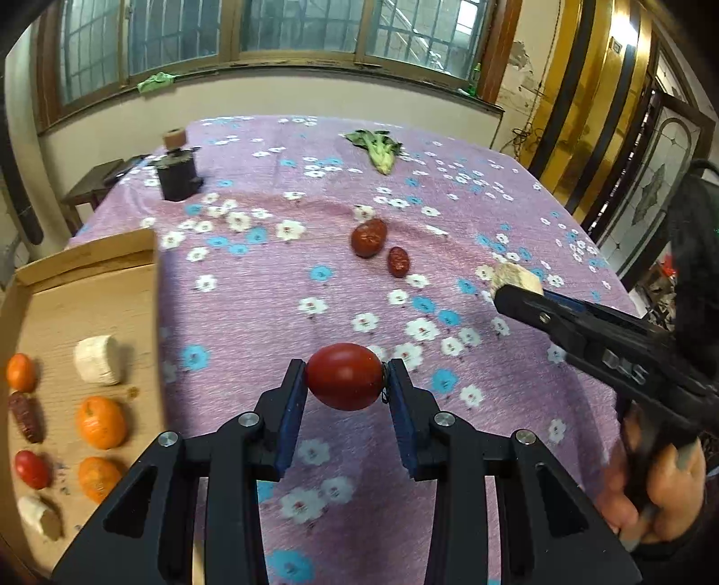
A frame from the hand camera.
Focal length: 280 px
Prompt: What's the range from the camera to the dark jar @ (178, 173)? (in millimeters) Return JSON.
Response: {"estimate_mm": 278}

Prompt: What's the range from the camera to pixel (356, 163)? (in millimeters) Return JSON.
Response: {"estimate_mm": 419}

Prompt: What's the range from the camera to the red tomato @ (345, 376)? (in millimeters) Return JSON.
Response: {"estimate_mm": 105}

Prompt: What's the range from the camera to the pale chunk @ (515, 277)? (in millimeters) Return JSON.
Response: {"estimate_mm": 152}

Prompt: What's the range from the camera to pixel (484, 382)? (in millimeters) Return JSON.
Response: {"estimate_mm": 196}

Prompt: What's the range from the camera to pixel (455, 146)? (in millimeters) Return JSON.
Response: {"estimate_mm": 591}

